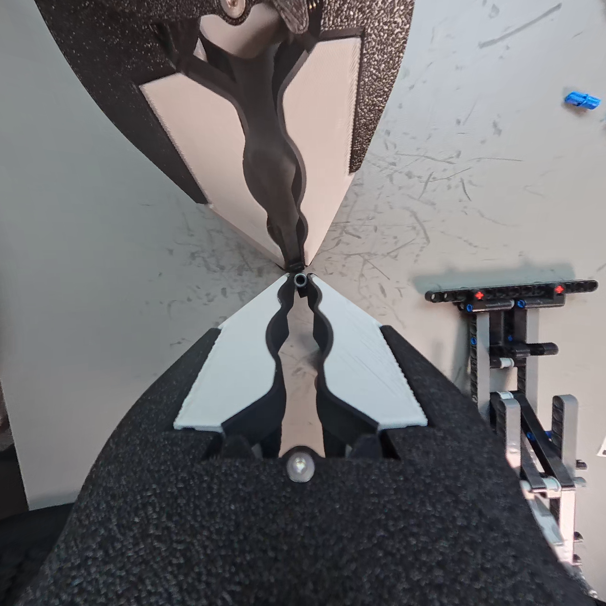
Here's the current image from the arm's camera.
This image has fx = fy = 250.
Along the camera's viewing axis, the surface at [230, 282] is 0.165 m out.
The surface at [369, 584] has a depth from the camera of 0.038 m.
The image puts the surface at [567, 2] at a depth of 0.134 m.
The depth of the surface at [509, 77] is 0.142 m.
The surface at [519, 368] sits 0.171 m from the camera.
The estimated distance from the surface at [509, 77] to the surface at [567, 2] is 0.041 m.
